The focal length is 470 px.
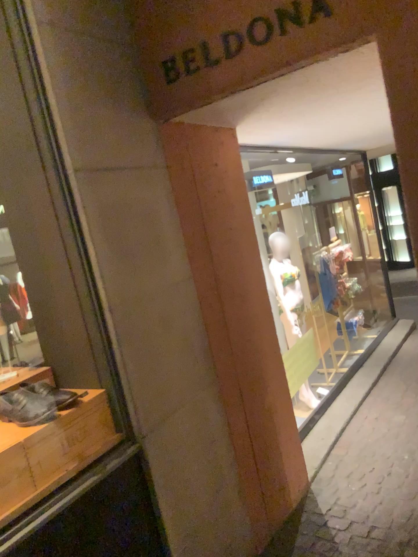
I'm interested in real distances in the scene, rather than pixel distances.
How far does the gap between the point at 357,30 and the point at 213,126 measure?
0.94 metres

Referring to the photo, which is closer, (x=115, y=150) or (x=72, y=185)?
(x=72, y=185)

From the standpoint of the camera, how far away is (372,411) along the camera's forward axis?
12.3ft

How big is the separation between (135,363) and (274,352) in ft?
3.65

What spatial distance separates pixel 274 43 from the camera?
1.70 metres

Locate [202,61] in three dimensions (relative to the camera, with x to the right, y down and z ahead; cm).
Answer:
(-2, -84, 185)

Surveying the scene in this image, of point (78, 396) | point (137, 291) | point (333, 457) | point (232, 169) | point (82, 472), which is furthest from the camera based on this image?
point (333, 457)

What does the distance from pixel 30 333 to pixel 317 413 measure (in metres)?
2.57

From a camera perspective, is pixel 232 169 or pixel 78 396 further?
pixel 232 169

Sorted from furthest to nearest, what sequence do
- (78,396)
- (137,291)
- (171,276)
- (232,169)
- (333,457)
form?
(333,457)
(232,169)
(171,276)
(137,291)
(78,396)

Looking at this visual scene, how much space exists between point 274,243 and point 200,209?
7.98 feet

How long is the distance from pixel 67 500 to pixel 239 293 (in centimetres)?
129

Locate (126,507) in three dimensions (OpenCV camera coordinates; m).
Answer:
(-0.29, 0.84, 1.67)

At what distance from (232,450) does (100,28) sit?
1918 millimetres

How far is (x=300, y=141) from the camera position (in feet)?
12.3

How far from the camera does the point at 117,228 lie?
1760 mm

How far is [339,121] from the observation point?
3.05 m

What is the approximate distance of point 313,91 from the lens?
2123 mm

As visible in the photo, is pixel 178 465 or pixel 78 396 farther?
pixel 178 465

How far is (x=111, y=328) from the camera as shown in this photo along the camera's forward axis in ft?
5.57

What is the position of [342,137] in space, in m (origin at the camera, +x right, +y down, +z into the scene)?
(1.10, -1.11, 3.82)

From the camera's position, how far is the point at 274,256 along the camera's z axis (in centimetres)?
457

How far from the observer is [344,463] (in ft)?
9.81
